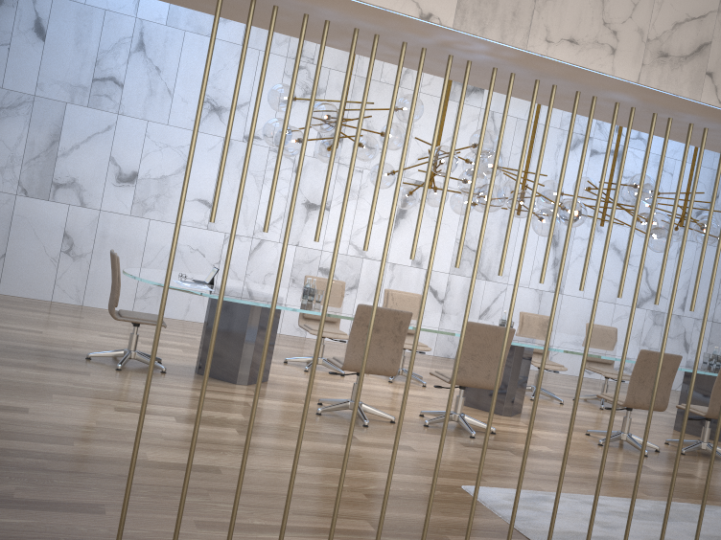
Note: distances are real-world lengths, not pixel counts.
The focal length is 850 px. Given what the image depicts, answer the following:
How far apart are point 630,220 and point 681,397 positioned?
14.3 feet

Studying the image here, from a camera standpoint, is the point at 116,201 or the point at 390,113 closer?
the point at 390,113

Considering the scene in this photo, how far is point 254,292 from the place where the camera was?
26.2ft

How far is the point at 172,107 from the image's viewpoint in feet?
36.4

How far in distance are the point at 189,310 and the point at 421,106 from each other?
4854mm

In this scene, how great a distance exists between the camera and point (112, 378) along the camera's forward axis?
708 centimetres

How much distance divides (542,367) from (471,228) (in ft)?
27.7

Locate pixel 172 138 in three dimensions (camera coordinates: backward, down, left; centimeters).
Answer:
(-1114, -172, 246)

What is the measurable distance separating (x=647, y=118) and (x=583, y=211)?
12.2ft

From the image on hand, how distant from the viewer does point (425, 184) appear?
401 centimetres

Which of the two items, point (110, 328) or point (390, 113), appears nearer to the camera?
point (390, 113)

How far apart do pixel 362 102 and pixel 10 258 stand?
26.5 feet

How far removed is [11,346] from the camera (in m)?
7.64

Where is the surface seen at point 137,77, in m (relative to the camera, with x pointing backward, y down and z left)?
(-10.93, -2.48, 2.85)

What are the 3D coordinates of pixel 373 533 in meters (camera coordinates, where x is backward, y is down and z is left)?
(-4.51, 1.39, -0.07)

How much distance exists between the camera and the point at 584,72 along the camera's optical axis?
4016 millimetres

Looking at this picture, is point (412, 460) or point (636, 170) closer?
point (412, 460)

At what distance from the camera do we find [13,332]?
27.2ft

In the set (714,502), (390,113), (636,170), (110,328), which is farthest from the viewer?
(636,170)

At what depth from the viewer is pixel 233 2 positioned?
3993mm

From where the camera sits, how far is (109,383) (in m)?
6.89

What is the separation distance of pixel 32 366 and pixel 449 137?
7.24m

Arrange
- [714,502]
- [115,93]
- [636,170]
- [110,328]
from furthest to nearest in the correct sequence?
[636,170] > [115,93] > [110,328] > [714,502]
